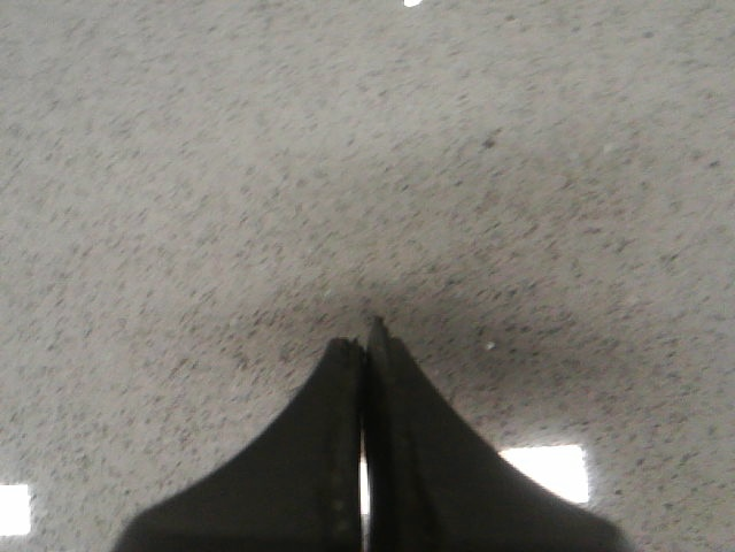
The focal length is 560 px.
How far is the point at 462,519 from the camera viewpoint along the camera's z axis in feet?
0.20

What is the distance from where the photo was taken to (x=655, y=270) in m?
0.25

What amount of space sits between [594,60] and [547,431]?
173 mm

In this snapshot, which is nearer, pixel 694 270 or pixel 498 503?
pixel 498 503

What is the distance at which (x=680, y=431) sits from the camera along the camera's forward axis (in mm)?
235

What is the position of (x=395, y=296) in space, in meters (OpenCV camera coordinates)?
(0.013, 0.021, 0.261)

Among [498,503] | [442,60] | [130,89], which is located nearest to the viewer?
[498,503]

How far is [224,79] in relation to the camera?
0.30 m

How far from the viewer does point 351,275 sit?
0.27 m

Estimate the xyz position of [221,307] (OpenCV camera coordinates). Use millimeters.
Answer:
(-71, 27, 271)

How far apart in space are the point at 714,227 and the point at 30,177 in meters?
0.34

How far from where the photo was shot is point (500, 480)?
0.07 m

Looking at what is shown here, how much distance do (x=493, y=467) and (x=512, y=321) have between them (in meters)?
0.18

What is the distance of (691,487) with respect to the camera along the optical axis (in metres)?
0.23

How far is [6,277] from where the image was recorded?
0.29 meters

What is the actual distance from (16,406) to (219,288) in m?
0.11

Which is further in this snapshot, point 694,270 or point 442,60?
point 442,60

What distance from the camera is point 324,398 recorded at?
0.09 meters

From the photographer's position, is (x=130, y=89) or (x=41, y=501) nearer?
(x=41, y=501)

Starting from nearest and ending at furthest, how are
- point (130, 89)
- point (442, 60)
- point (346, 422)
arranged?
point (346, 422)
point (442, 60)
point (130, 89)

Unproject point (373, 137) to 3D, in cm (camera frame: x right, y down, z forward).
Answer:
(0.3, -5.6, 27.8)

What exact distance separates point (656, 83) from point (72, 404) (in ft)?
1.03

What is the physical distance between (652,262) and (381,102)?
5.74 inches
